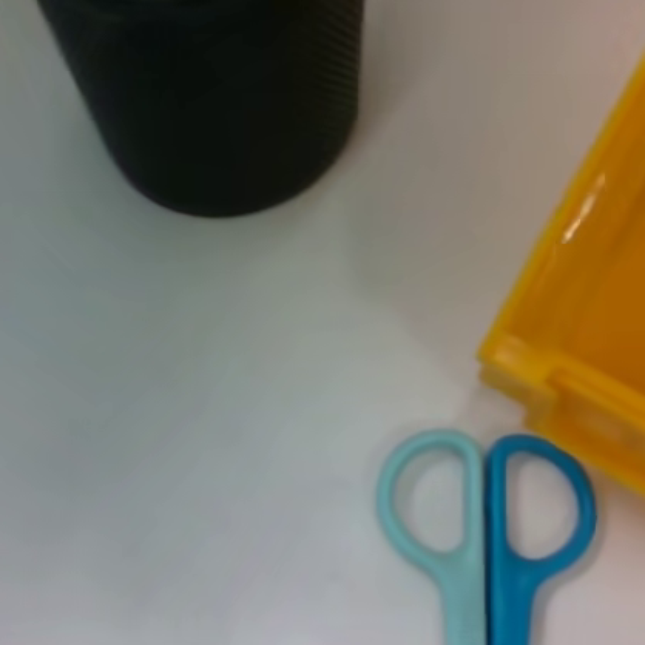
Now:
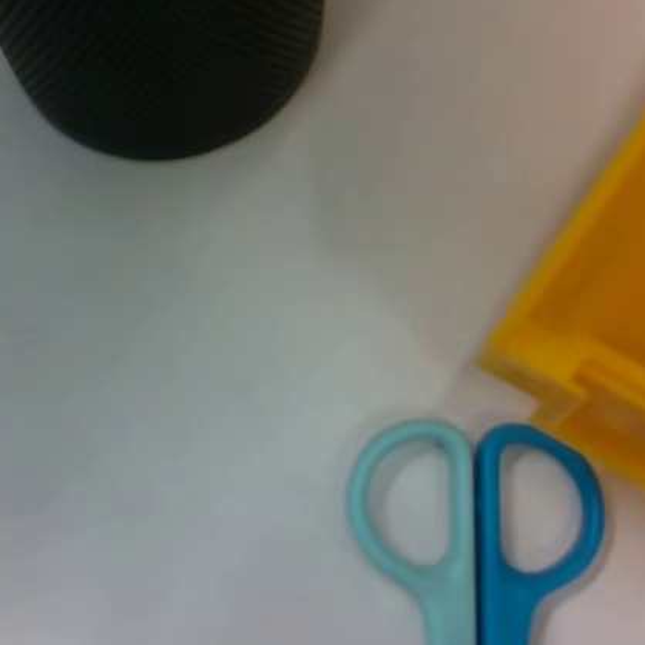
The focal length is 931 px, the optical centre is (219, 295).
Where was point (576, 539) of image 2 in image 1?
[572, 531]
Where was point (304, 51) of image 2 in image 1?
[340, 127]
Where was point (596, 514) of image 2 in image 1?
[589, 510]
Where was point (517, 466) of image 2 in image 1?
[522, 470]
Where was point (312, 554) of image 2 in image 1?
[348, 543]
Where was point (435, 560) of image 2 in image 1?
[452, 549]
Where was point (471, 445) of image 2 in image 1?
[481, 451]
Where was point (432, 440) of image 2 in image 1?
[448, 447]
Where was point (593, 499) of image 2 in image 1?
[586, 497]
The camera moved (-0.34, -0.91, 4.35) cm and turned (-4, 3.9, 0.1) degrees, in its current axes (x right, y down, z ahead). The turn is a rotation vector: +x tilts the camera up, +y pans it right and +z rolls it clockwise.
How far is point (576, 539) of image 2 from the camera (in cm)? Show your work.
Match in image 1: (572, 531)
Lens distortion: small
Corrected for the turn = (572, 531) rotated by (4, -3.9, -0.1) degrees = (497, 458)
Parallax in y = 458 − 539 = -81 px
Pixels from centre = 458 − 295 = 163 px
Depth = (focal length × move down − pixels from centre × move ahead) ÷ parallax = (931 × (-0.91) − 163 × 4.35) ÷ (-81) = (-847.21 − 709.05) ÷ (-81) = -1556.26 ÷ (-81) = 19.2 cm
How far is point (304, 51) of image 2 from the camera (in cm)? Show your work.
Match in image 1: (340, 127)
Lens distortion: small
Corrected for the turn = (340, 127) rotated by (4, -3.9, -0.1) degrees = (277, 60)
Parallax in x = 277 − 304 = -27 px
Pixels from centre = 277 − 219 = 58 px
Depth = (focal length × move right − pixels from centre × move ahead) ÷ parallax = (931 × (-0.34) − 58 × 4.35) ÷ (-27) = (-316.54 − 252.3) ÷ (-27) = -568.84 ÷ (-27) = 21.1 cm
